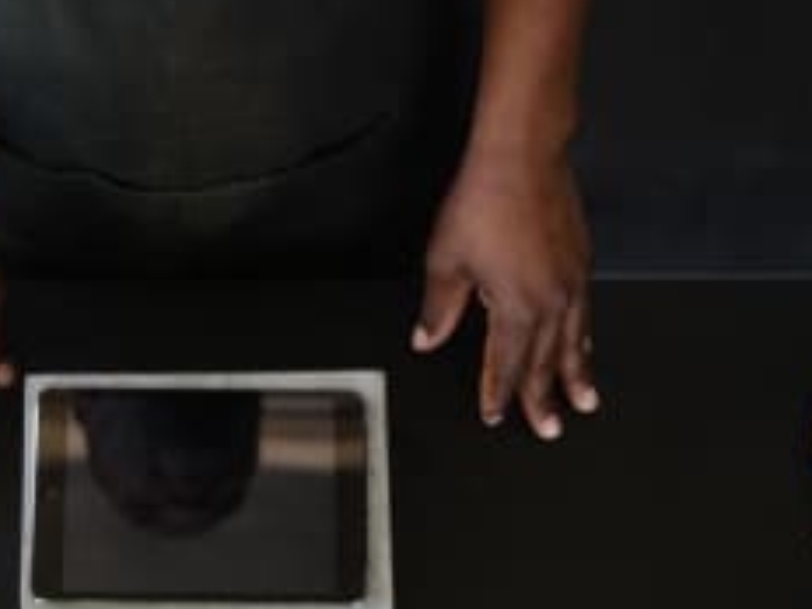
Prompt: So how far is the tablet @ column 204, row 509 from the point at column 488, row 295? Report lengths in feet. Number only.
Response: 0.8

Prompt: How far does the point at column 712, row 306 sit from the point at column 432, row 421? Report lengths in feet. Number only.
Response: 0.7

Prompt: Camera distance of the tablet? Report lengths in feet. Number only.
Response: 4.1

Prompt: How far is the point at column 432, row 421 from me, looking through this camera? Report lengths in feet. Number only.
Response: 4.4

